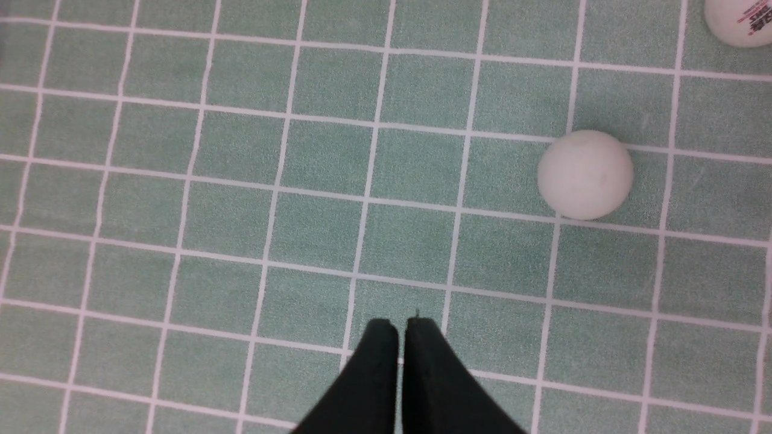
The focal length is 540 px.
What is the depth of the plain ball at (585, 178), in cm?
23.7
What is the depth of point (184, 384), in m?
0.277
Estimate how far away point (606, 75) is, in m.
0.269
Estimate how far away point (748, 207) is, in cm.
25.5
